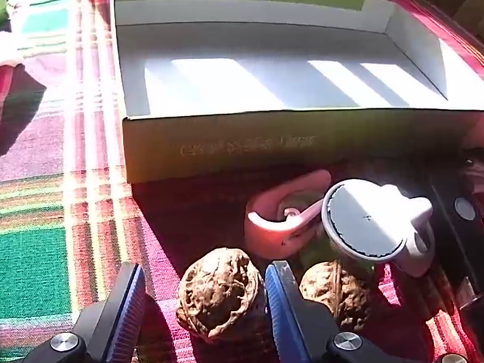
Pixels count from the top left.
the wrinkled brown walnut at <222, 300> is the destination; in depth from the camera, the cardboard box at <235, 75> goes closer
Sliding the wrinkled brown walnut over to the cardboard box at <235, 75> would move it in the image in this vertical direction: up.
